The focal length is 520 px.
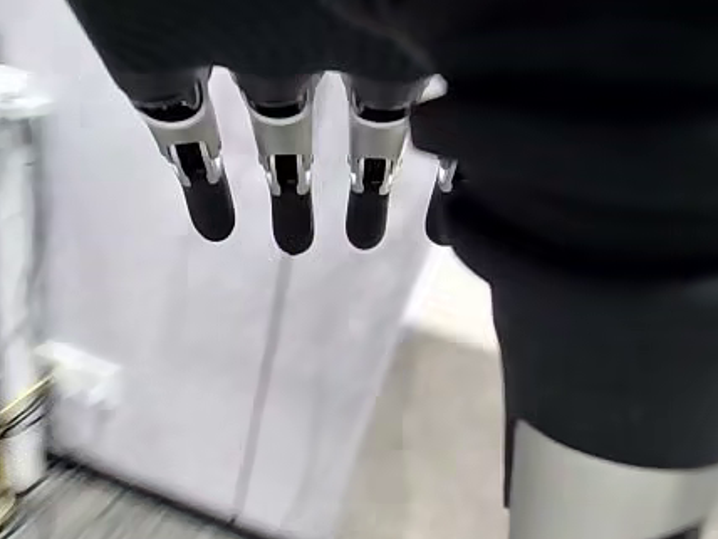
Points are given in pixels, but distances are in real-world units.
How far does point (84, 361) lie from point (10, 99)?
0.430 metres

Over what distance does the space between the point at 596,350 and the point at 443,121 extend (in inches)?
1.33

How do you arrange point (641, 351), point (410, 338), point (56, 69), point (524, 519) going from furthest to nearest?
point (56, 69), point (410, 338), point (524, 519), point (641, 351)

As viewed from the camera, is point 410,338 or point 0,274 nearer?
point 410,338

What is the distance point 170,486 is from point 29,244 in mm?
493

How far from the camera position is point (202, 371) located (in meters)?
0.879

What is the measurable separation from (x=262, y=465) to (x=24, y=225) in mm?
561

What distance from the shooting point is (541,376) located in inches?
2.87

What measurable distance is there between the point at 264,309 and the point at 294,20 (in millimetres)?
759

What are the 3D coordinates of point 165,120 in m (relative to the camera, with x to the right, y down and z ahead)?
(-0.050, -0.037, 0.142)

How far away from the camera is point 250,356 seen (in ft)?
2.781

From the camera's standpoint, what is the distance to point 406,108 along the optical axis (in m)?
0.173

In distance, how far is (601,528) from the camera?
0.083 metres

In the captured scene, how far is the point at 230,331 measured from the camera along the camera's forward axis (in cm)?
84.6

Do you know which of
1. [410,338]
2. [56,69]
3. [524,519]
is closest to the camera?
[524,519]

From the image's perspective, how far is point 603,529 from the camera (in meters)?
0.083

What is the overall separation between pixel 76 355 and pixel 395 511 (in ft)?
2.583

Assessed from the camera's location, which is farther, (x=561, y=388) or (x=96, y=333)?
(x=96, y=333)

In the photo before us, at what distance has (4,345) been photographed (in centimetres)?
96.0

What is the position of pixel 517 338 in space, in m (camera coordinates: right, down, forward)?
(0.023, 0.010, 0.074)

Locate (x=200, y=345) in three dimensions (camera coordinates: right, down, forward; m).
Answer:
(-0.265, 0.127, 0.866)

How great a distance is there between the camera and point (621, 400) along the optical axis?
0.067 metres

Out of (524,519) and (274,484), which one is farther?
(274,484)
